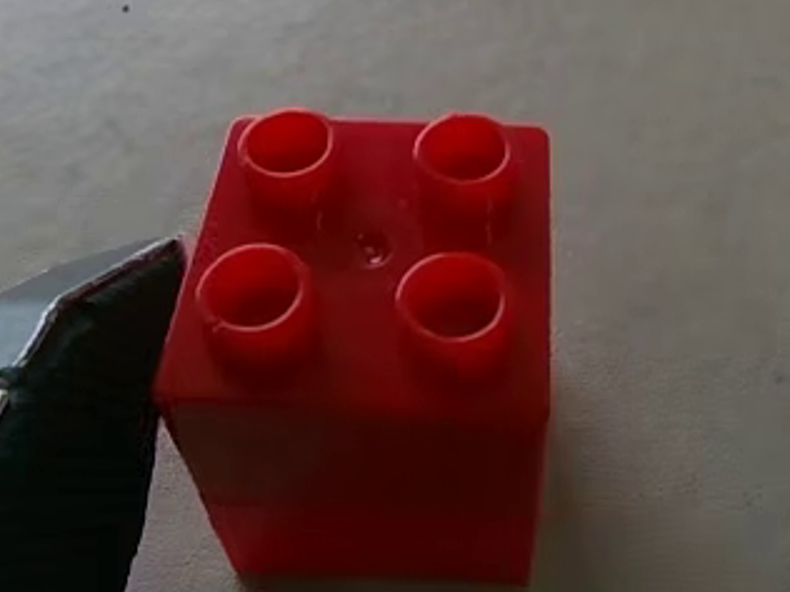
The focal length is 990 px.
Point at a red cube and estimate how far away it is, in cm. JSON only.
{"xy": [368, 348], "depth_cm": 8.4}
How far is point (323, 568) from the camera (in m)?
0.101
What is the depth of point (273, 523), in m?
0.093
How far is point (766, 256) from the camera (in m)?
0.128
